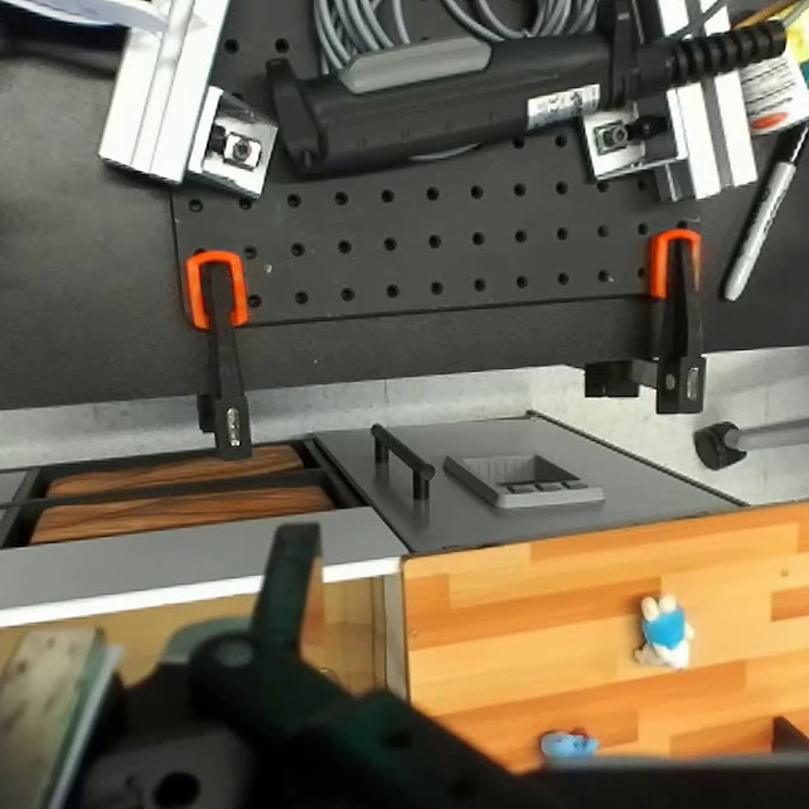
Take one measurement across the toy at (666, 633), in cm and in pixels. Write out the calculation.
True size ≈ 6.2 cm
Edges: (662, 665), (671, 595)
Size in the image = √((671 − 662)² + (665 − 595)²) = 71 px
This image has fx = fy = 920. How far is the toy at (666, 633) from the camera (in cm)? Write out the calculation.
Distance = focal length × true size / size in the image = 920 × 6.2 / 71 = 80.3 cm
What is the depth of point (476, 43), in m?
0.452
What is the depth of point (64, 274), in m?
0.488
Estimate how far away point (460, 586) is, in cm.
74.6
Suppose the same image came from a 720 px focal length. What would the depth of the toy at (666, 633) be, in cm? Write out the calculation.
Distance = focal length × true size / size in the image = 720 × 6.2 / 71 = 62.9 cm
